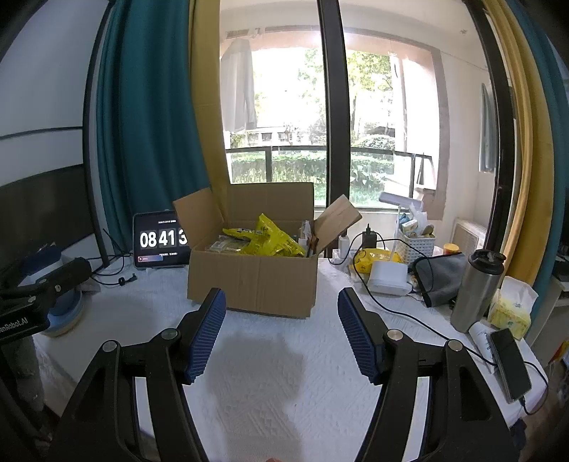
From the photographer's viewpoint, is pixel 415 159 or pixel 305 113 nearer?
pixel 305 113

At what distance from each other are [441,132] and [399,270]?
81.78 inches

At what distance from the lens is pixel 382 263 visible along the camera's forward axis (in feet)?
1.569

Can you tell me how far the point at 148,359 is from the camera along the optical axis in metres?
0.057

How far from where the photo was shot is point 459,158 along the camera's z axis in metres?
1.673

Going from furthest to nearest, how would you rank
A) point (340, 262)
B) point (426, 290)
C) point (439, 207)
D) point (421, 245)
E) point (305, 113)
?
point (439, 207), point (305, 113), point (340, 262), point (421, 245), point (426, 290)

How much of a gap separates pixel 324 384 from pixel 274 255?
0.857 feet

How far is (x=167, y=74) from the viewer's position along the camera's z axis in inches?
18.37

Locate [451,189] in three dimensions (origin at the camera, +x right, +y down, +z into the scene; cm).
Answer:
(177.6, -44.9, 181.4)

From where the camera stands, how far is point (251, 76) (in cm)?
119.9

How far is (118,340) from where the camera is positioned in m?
0.321

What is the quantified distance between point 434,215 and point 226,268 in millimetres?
2310

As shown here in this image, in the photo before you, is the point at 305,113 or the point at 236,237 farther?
the point at 305,113

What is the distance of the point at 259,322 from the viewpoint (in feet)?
1.401

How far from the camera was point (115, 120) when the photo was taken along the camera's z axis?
519 mm

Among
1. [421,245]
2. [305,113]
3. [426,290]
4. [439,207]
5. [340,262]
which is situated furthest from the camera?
[439,207]

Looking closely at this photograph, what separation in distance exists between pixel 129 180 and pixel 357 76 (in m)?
2.164

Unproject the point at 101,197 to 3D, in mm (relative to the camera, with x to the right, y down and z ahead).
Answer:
(-646, -121, 576)

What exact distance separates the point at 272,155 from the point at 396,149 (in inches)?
50.70

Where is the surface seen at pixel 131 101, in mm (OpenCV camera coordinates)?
(-489, -420, 487)

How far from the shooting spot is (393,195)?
2.196 feet

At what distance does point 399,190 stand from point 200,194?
84.67 inches

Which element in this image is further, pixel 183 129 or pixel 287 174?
pixel 287 174
